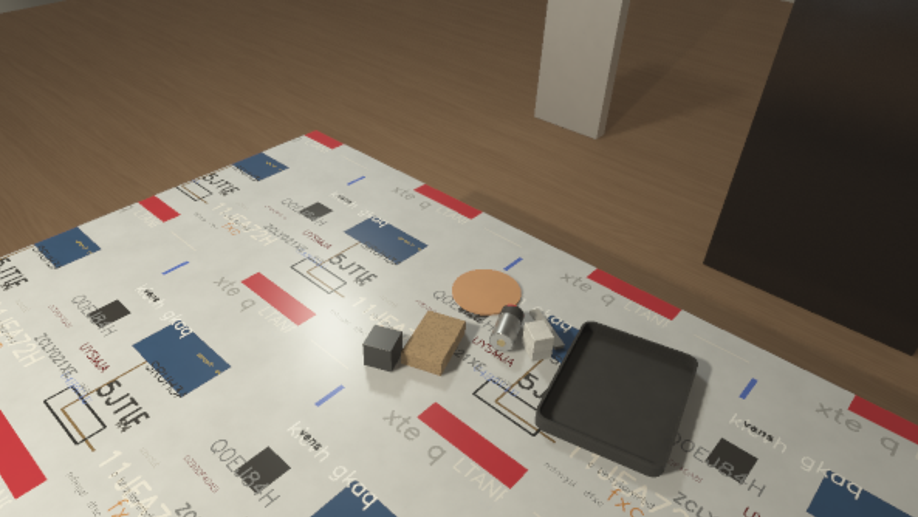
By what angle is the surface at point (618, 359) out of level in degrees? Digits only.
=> 0
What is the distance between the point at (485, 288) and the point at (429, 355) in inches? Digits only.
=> 7.0
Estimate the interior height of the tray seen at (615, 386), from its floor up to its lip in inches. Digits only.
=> 0.7
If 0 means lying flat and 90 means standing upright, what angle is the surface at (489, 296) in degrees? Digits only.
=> 0
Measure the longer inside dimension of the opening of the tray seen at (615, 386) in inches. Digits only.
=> 7.3
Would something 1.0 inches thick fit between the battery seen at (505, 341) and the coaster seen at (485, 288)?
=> No
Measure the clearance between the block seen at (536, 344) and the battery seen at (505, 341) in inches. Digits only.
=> 0.3
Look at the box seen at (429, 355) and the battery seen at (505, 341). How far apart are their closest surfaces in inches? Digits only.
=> 1.5
